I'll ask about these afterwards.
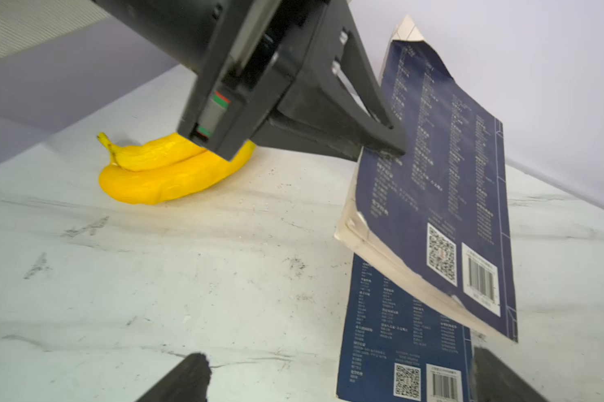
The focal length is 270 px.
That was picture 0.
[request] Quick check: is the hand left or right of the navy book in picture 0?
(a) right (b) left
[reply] (b)
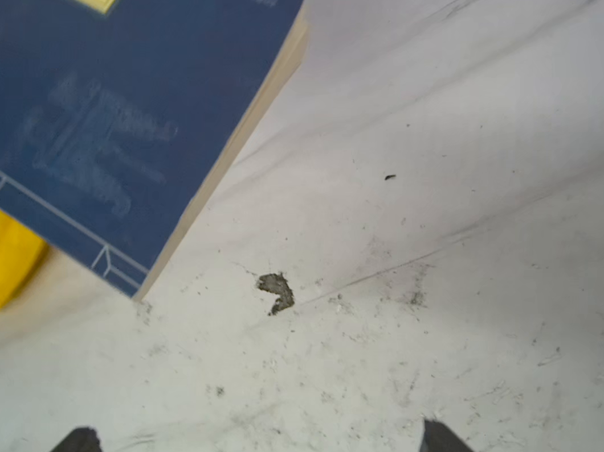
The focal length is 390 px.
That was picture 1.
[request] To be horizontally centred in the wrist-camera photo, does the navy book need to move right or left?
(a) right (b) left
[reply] (a)
